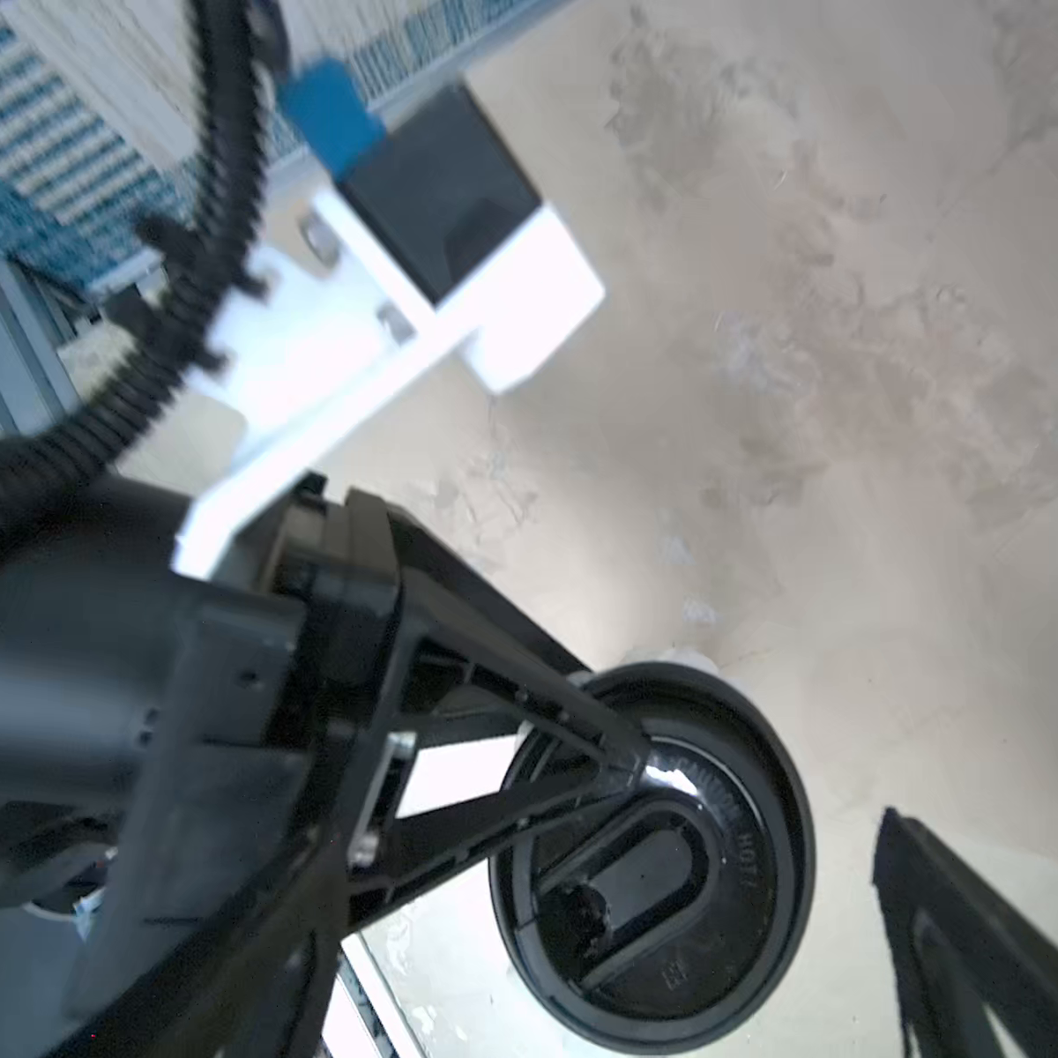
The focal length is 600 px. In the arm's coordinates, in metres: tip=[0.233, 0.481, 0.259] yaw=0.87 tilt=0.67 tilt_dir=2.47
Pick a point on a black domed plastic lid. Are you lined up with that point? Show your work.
Black domed plastic lid: at (659, 860)
Going straight down, the gripper lands at: (624, 785)
Offset right in the picture ≈ 0.009 m
Offset up in the picture ≈ -0.017 m
Picture right, in the arm's axes = (cos(yaw), sin(yaw)) = (cos(0.87), sin(0.87)) = (0.645, 0.764)
Picture up, in the arm's axes = (-sin(yaw), cos(yaw)) = (-0.764, 0.645)
Move = offset right × picture right + offset up × picture up = 0.009 × (0.645, 0.764) + (-0.017) × (-0.764, 0.645) = (0.019, -0.004) m
Goal = tip + move = (0.233, 0.481) + (0.019, -0.004) = (0.252, 0.477) m
Length of the move = √(0.019² + (-0.004)²) = 0.019 m
Lined up (within 0.02 m)? 0.019 < 0.02, so yes
